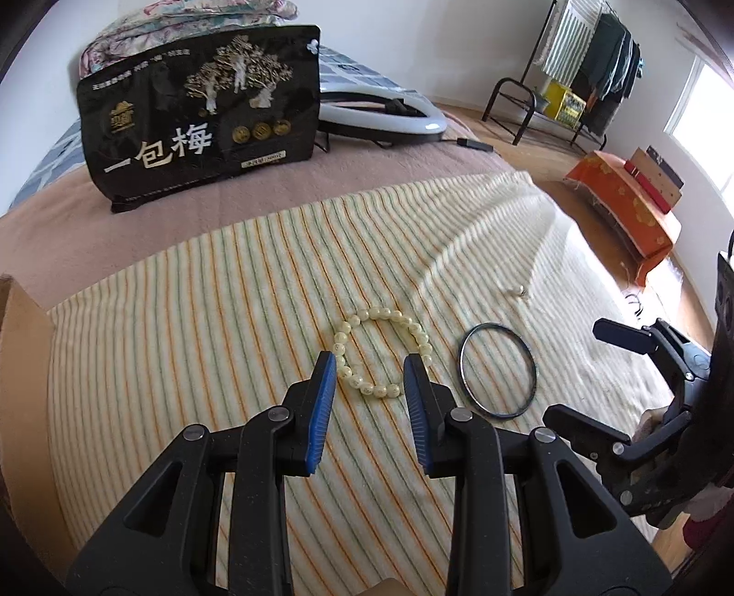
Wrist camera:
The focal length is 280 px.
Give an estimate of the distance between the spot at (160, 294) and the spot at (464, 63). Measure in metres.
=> 2.022 metres
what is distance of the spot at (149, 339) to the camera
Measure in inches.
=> About 5.4 inches.
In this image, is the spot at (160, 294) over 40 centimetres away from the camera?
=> no
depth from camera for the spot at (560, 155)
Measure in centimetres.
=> I'd estimate 163.4 centimetres.
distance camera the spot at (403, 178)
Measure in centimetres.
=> The depth is 28.4 centimetres.
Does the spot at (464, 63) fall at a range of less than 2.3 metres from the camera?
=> yes
